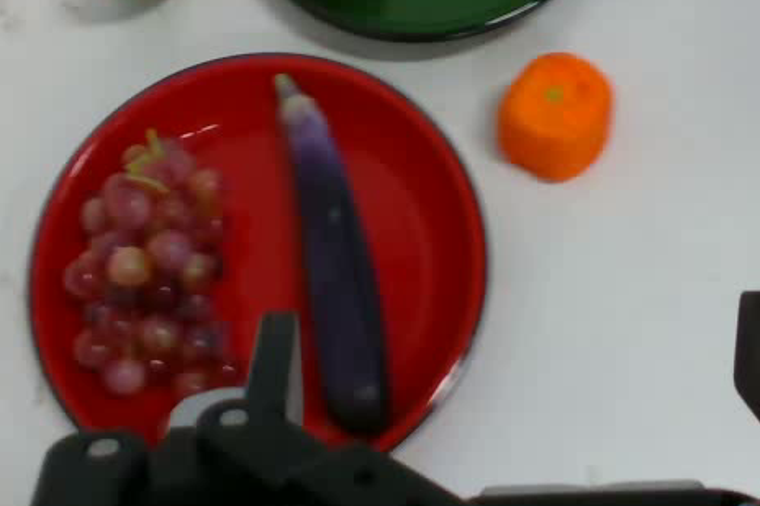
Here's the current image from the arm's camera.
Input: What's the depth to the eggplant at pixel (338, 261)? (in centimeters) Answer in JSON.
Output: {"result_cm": 50.7}
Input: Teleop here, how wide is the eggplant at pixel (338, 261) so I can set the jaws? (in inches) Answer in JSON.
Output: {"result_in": 1.3}
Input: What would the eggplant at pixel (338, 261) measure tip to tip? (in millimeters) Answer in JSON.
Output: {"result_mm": 181}
